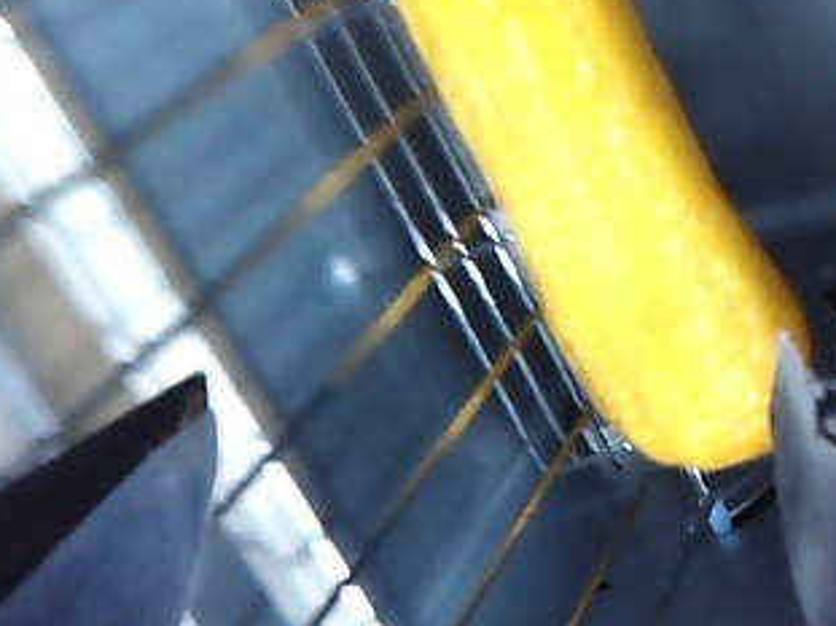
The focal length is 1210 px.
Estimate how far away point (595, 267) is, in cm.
20.3
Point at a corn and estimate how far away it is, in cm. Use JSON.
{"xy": [565, 149], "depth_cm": 20.1}
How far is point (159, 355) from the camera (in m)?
0.233
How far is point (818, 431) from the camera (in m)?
0.092
